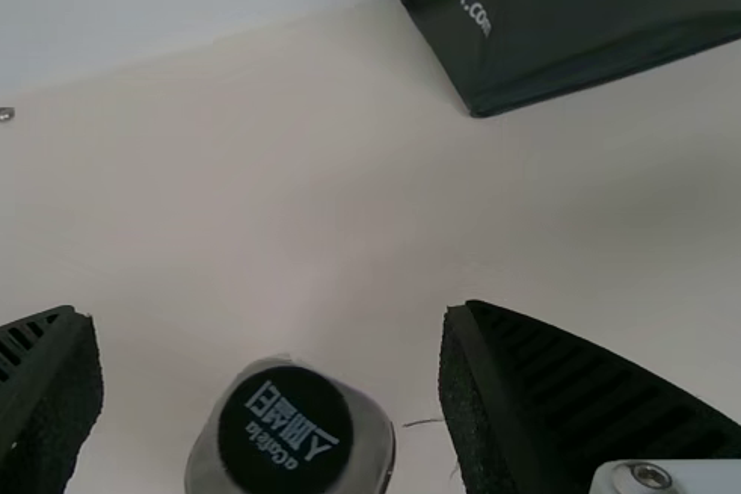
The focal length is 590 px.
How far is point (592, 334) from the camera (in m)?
0.348
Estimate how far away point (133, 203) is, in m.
0.391
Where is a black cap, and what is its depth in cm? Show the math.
Position in the image: (284, 420)
Opposite edges: (218, 434), (352, 434)
Span in pixels = 352 - 218 = 134 px
Actual span ≈ 3.7 cm
Depth = focal length × actual span / span in pixels = 590 × 3.7 / 134 = 16.3 cm
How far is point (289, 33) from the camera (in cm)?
45.5
